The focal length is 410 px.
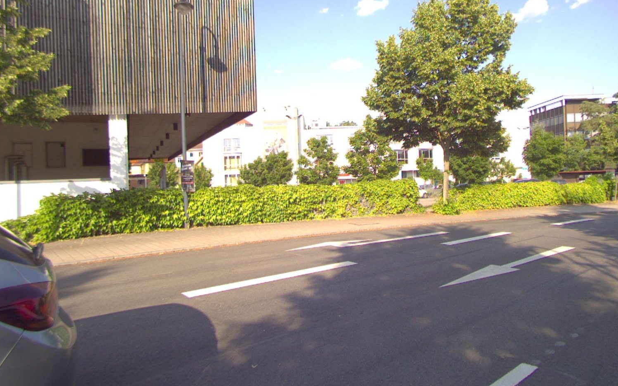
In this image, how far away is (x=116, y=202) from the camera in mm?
10401

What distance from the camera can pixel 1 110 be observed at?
23.8 feet

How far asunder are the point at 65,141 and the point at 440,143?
50.0ft

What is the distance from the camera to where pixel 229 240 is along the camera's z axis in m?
9.33

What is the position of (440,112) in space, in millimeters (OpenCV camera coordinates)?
(5418, -3197, 16651)

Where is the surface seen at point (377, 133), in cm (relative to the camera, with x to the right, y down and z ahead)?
(281, -237, 1676)

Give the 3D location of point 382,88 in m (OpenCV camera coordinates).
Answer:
(2.69, -3.70, 14.86)

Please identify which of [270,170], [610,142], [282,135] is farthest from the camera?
[282,135]

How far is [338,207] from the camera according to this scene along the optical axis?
14.1m

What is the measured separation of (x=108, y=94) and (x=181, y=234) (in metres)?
4.66

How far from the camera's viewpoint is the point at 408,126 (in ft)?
50.9

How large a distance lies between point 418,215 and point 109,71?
10.9 meters

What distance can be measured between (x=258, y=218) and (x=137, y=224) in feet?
11.4

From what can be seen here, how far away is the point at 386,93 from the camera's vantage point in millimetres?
15035

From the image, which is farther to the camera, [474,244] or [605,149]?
[605,149]

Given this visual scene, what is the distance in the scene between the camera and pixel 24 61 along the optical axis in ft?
25.8

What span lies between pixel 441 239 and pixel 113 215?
26.5 ft

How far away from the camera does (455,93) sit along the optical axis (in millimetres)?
13428

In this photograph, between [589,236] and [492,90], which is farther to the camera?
[492,90]

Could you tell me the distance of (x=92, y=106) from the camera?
11.5 metres

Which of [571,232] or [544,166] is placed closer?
[571,232]

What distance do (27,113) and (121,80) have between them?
4.11 metres

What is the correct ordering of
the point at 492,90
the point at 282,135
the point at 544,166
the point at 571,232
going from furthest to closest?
the point at 282,135, the point at 544,166, the point at 492,90, the point at 571,232
